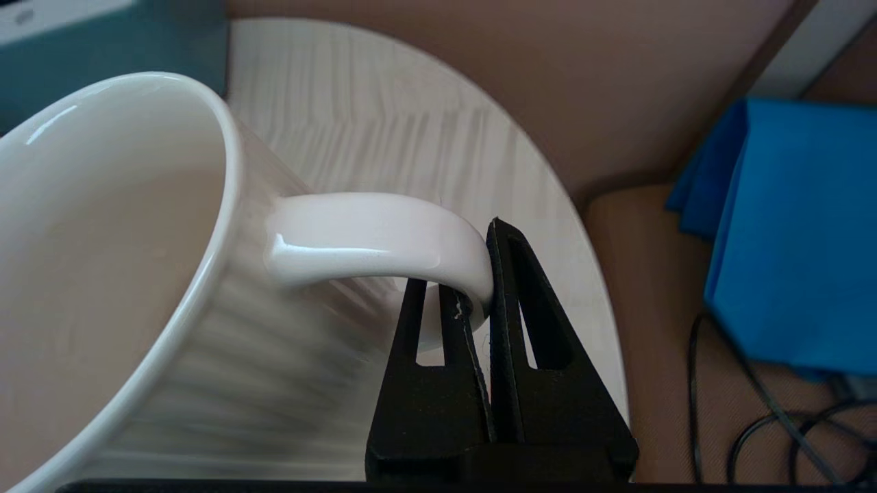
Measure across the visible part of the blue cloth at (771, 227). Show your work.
True size ≈ 23.8 cm
Edges: (771, 101), (771, 361)
Size in pixels = 361 - 101 = 260 px
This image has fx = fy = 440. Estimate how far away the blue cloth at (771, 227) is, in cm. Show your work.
Depth = focal length * true size / size in pixels = 440 * 23.8 / 260 = 40.3 cm
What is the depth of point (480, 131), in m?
0.285
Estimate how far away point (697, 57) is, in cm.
41.8
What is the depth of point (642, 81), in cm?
44.7
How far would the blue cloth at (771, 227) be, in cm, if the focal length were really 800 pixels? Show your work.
Depth = focal length * true size / size in pixels = 800 * 23.8 / 260 = 73.2 cm
